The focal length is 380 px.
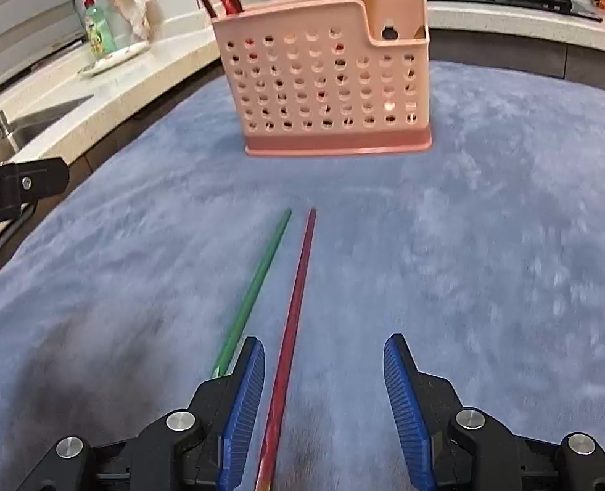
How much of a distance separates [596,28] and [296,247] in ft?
2.366

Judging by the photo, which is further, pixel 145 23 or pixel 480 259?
pixel 145 23

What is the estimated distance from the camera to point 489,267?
8.82 inches

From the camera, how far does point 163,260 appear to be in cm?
28.6

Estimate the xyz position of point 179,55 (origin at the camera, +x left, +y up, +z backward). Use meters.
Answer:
(0.231, 0.351, -0.622)

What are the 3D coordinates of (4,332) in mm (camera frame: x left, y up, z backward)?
(271, -76, -262)

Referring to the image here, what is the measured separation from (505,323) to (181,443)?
0.187 m

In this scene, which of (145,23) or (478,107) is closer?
(478,107)

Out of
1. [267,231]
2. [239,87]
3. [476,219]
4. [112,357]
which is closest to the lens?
[112,357]

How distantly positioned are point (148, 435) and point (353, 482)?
12.0 cm

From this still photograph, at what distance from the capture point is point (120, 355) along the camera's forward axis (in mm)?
227

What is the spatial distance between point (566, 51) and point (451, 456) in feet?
2.587

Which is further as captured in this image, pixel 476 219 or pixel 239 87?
pixel 239 87

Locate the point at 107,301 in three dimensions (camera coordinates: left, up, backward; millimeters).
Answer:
(151, -42, -266)

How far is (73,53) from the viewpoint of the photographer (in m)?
0.897

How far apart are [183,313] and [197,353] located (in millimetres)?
36

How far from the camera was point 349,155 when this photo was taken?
0.345m

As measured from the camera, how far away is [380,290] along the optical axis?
9.03 inches

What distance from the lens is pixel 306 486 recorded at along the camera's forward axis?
0.154 m

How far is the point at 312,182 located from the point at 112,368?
0.216 meters

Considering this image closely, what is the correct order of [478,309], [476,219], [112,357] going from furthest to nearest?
[476,219]
[112,357]
[478,309]

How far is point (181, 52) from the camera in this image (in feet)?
2.126

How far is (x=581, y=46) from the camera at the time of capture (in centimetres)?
51.3
